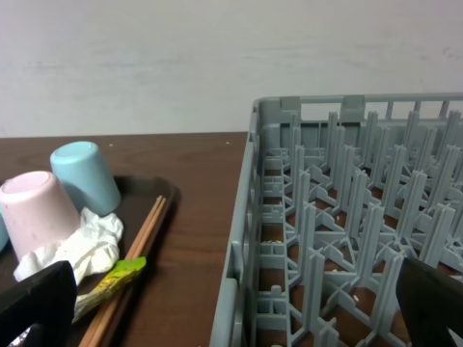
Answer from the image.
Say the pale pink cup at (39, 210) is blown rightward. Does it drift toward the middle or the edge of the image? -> The middle.
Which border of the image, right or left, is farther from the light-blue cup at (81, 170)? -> Right.
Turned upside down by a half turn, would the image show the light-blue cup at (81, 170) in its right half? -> Yes.
